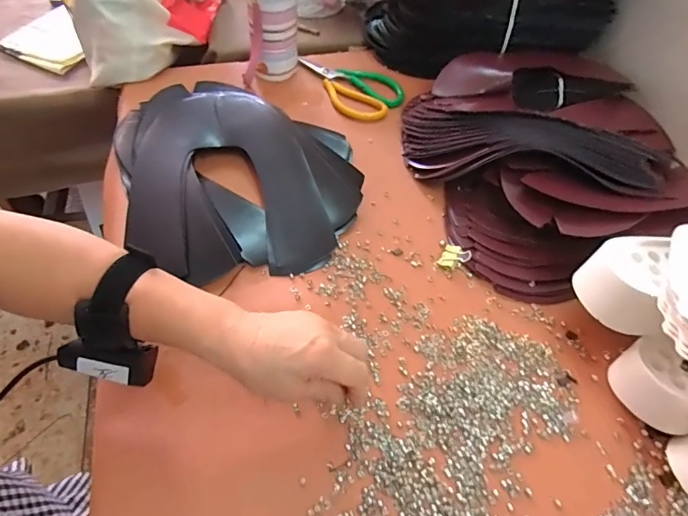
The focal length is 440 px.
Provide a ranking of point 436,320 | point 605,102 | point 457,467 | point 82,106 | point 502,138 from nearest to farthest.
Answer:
point 457,467, point 436,320, point 502,138, point 605,102, point 82,106

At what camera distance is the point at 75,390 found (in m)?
1.065

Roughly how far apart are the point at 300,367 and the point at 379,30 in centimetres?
57.2

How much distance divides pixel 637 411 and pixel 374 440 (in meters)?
0.226

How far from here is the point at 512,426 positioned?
38.5cm

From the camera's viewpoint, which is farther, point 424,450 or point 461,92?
point 461,92

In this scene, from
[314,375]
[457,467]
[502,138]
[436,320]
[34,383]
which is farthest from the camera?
[34,383]

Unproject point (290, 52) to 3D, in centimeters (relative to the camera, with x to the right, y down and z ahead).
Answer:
(-7.5, -28.8, 61.3)

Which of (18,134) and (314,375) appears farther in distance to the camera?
(18,134)

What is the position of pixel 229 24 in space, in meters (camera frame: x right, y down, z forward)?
(-0.191, -0.385, 0.718)

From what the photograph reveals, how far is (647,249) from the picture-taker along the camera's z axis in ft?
1.344

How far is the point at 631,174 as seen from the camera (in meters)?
0.488

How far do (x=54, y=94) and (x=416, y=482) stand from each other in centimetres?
75.9

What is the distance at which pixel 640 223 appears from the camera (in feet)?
1.491

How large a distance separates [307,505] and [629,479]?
0.258 metres

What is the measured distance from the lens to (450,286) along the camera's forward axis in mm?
461

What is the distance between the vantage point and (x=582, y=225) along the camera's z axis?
0.458 m

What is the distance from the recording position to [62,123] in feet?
2.323

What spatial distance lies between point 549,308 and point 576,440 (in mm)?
125

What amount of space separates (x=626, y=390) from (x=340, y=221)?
306 mm

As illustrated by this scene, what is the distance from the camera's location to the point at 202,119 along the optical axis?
0.536 meters

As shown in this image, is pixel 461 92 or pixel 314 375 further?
pixel 461 92

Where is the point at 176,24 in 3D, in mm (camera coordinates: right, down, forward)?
(-246, -343, 631)
